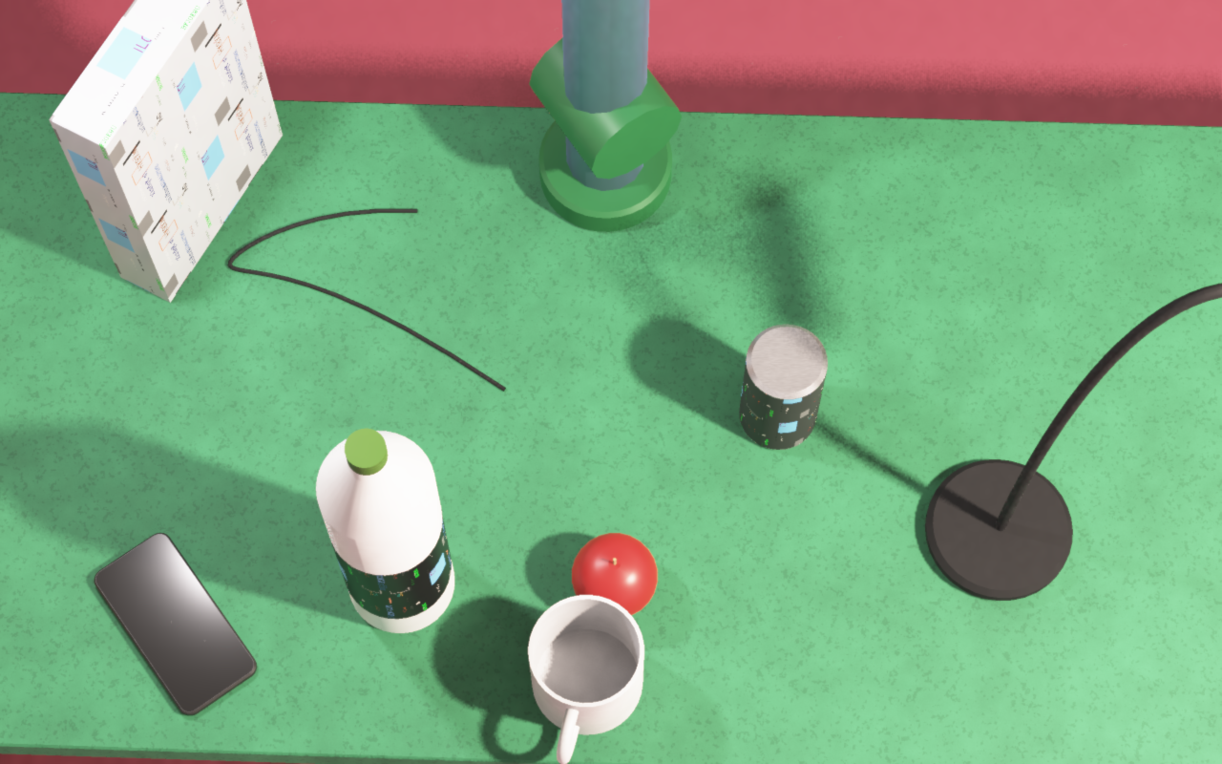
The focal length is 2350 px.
(1) I'd like the distance from the camera to the phone at [175, 624]. (in m)
Solution: 1.93 m.
(2) distance camera the point at [502, 665]
(in m)
Solution: 1.92 m.
(3) Compute the depth of the can at [782, 386] in camera coordinates. (in m)
Solution: 1.89 m.
(4) How far does the camera sit from the bottle at [387, 529]? (in m)
Solution: 1.71 m.
(5) how far away is the point at [594, 669] from the camera in this shot
(in m)
Solution: 1.92 m.
(6) How far is the point at [10, 9] to the bottle at [387, 529]? (in m)
Solution: 1.50 m.
(7) Please report the distance between the lens and the point at [184, 635]. (in m)
Solution: 1.93 m.
